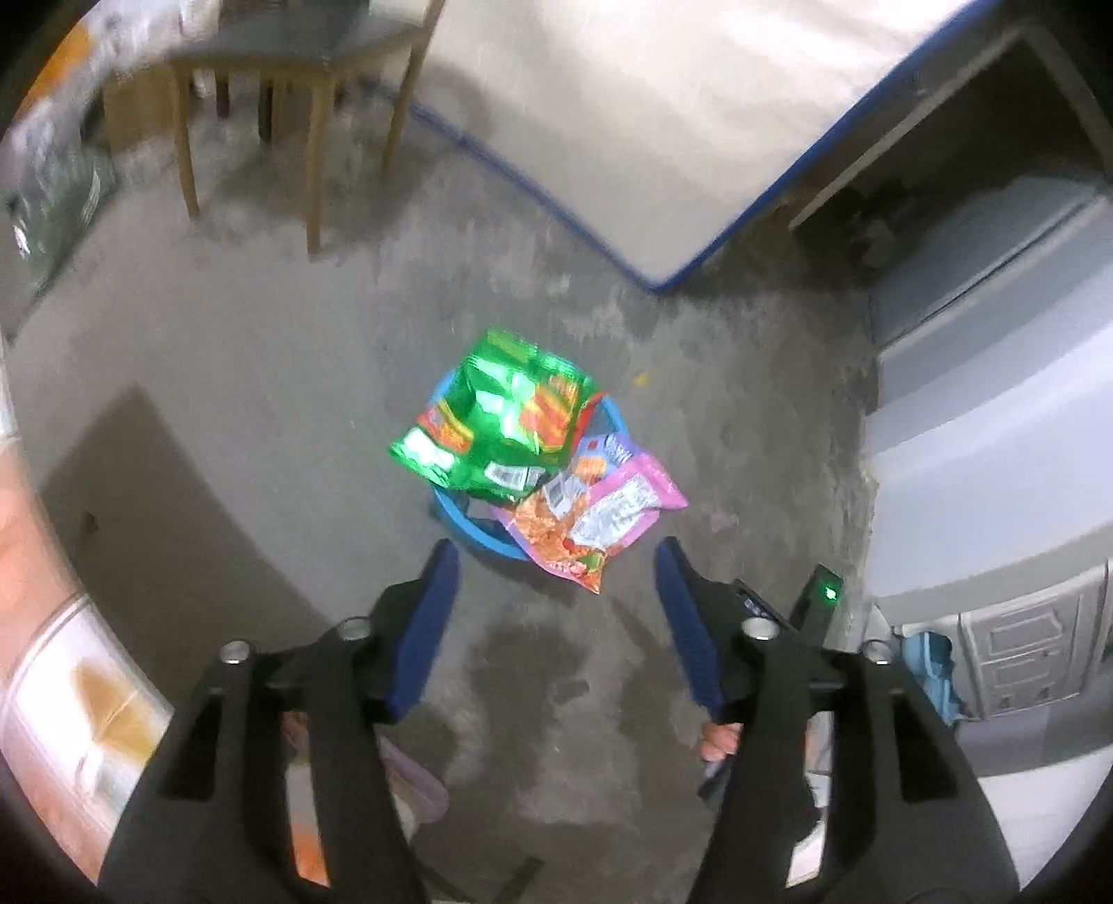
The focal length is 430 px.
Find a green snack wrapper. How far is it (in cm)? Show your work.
Location: (515, 409)
Edges: (451, 383), (556, 471)
Apparent size = √((556 − 451)² + (471 − 383)²) = 137 px
Actual size ≈ 14.9 cm
Depth = focal length × actual size / apparent size = 430 × 14.9 / 137 = 46.8 cm
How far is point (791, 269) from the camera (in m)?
1.569
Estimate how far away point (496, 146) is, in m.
0.936
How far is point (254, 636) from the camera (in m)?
0.431
